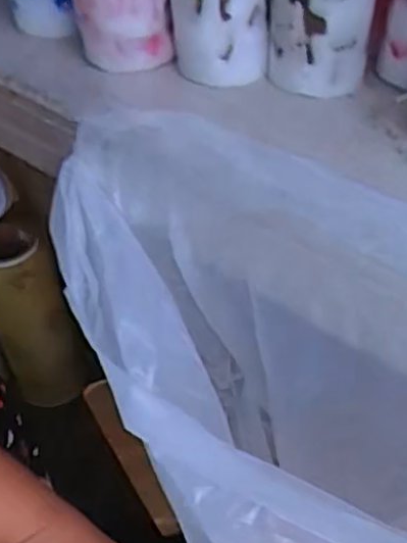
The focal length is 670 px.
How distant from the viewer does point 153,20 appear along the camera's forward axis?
367 mm

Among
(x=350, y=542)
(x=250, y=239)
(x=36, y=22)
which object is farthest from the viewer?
(x=36, y=22)

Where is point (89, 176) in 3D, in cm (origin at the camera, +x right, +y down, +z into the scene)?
(-5.6, -4.6, 34.6)

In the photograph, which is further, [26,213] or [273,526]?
[26,213]

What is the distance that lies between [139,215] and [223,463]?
13.8cm

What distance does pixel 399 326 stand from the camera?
0.26 metres

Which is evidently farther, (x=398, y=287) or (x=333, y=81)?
(x=333, y=81)

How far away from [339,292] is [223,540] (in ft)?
0.38

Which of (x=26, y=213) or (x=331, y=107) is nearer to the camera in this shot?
(x=331, y=107)

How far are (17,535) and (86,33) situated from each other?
10.90 inches

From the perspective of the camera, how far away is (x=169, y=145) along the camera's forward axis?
331mm

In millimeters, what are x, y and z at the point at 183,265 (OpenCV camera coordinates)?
(-10, -2, 339)

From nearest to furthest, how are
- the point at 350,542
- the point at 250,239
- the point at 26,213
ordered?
the point at 350,542, the point at 250,239, the point at 26,213

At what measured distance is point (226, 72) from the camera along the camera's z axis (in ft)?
1.20

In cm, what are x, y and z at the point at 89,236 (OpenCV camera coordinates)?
(-5.5, -1.6, 33.6)

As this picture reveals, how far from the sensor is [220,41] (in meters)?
0.35

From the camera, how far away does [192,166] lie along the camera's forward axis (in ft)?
1.06

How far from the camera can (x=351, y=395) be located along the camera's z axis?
309 mm

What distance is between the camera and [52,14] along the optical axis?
16.24 inches

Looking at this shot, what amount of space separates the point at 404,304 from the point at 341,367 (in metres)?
0.06

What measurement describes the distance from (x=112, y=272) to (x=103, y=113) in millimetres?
85

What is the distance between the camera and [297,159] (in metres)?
0.32

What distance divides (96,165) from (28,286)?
0.66 m
